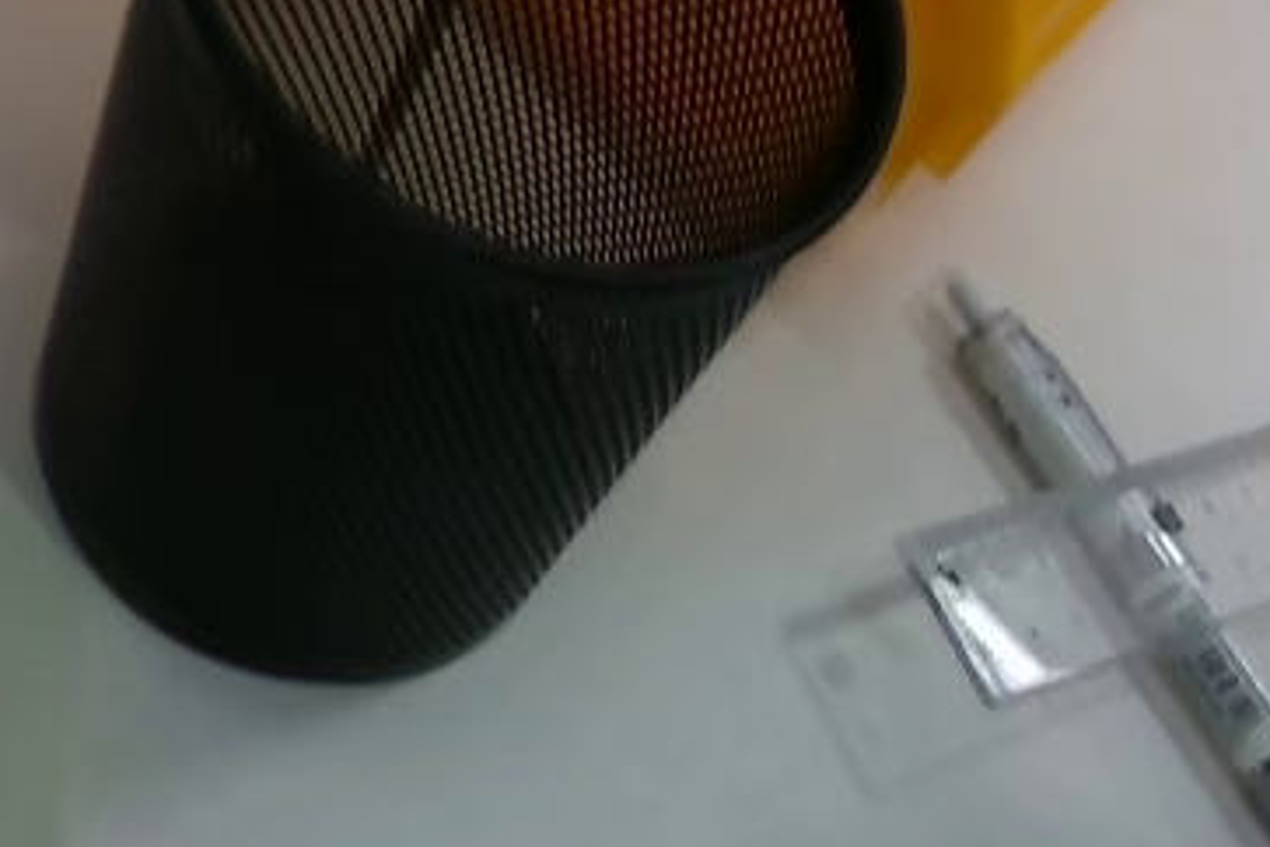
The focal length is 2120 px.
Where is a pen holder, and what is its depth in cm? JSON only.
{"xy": [428, 274], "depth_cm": 21.0}
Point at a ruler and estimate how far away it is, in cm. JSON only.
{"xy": [1205, 551], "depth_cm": 34.8}
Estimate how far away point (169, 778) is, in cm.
28.6
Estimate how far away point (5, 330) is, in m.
0.304
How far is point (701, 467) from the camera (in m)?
0.334
